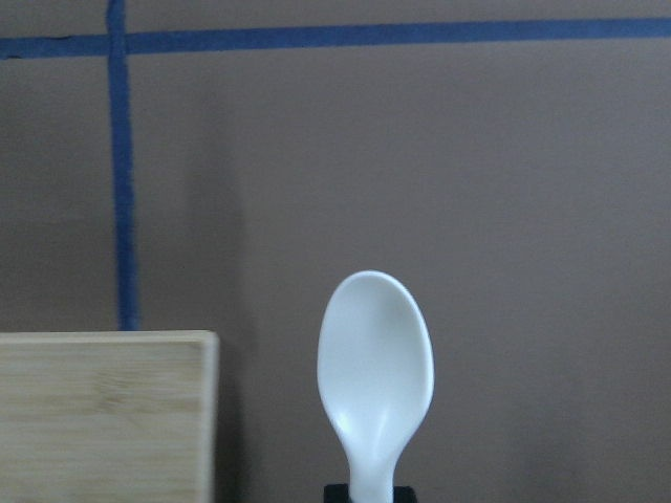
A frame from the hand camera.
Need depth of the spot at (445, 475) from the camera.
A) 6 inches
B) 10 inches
B
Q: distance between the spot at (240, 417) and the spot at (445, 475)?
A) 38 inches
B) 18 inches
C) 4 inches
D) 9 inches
C
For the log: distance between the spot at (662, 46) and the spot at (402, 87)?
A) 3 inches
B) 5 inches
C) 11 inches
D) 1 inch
B
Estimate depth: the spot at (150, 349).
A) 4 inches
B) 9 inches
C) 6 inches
B
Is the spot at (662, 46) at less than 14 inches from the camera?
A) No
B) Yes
B
